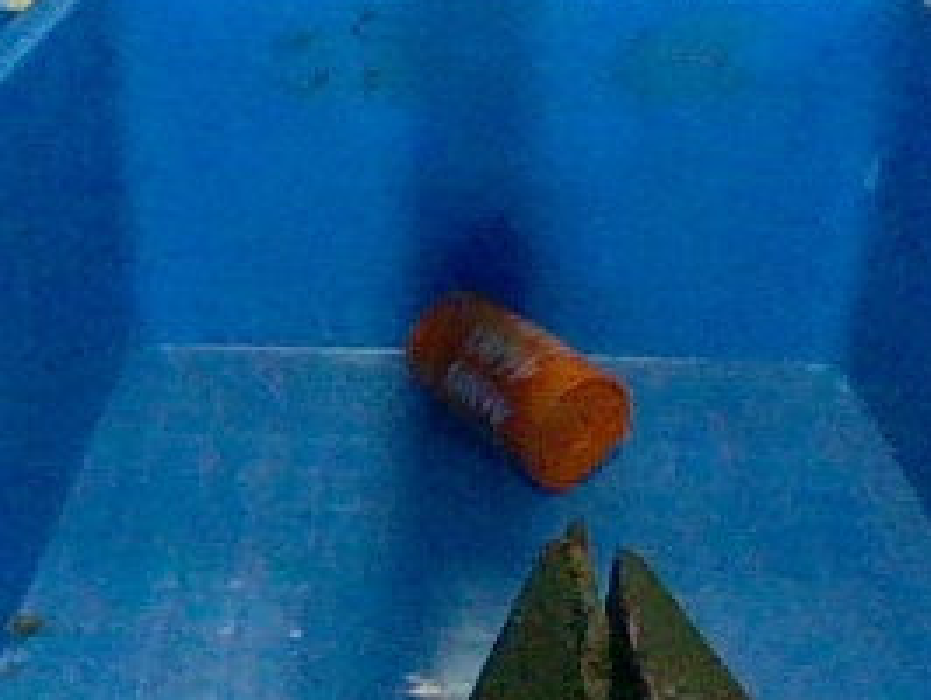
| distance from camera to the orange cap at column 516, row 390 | 49.6 centimetres |
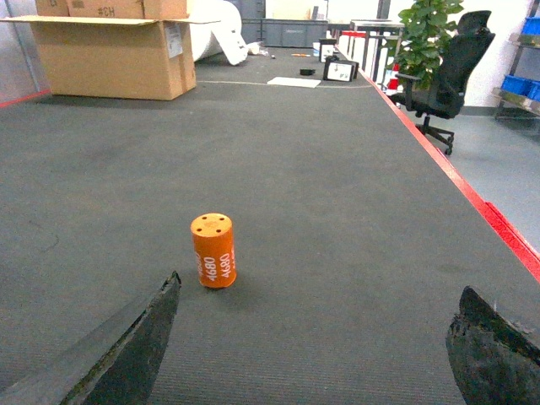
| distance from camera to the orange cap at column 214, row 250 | 36.5 centimetres |
